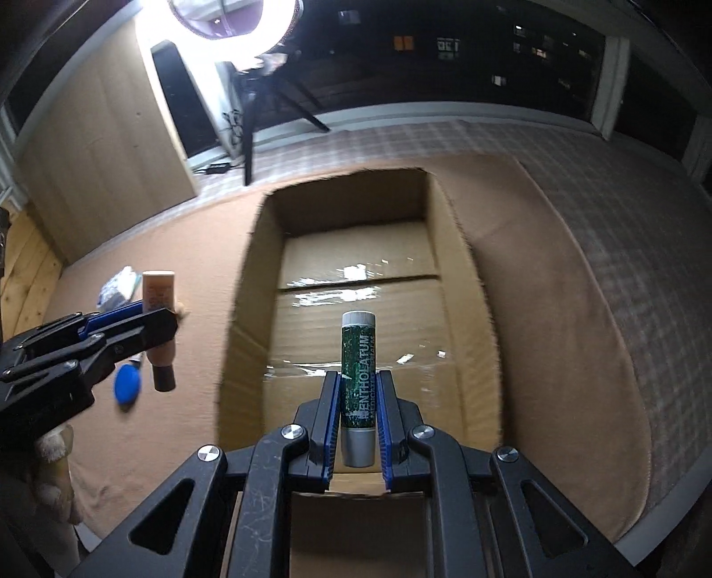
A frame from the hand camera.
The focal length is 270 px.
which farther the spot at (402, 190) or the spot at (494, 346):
The spot at (402, 190).
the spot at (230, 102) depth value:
36.2 centimetres.
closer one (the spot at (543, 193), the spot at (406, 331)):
The spot at (406, 331).
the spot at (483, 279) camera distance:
24.0 centimetres.
